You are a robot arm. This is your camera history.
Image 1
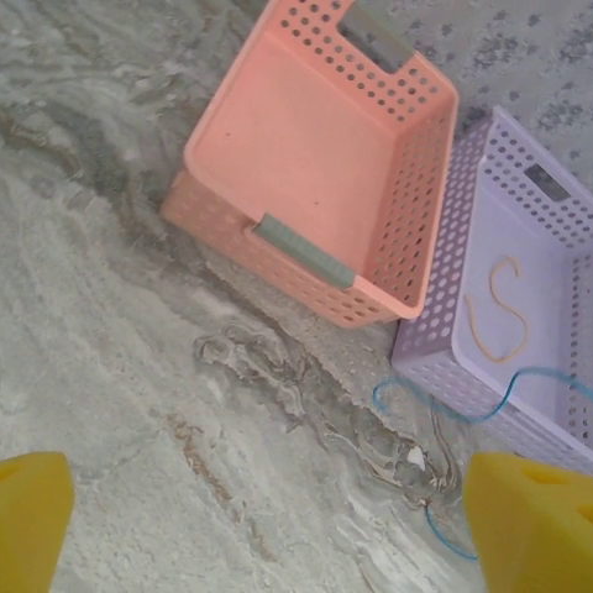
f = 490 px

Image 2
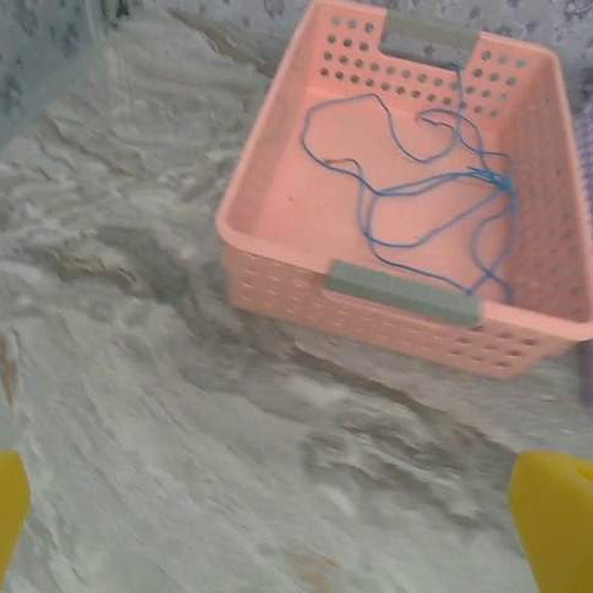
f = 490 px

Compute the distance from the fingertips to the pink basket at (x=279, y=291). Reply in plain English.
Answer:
Distance from the fingertips to the pink basket at (x=279, y=291): 19.7 cm.
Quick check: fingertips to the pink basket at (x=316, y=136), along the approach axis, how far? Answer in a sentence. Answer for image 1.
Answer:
Ignoring sideways offset, the pink basket at (x=316, y=136) is ahead of the fingertips along the gripper's pointing direction by 44.4 cm.
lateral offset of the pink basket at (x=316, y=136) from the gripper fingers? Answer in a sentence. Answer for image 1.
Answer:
To line the gripper up with the pink basket at (x=316, y=136), it needs to move 5.0 cm right.
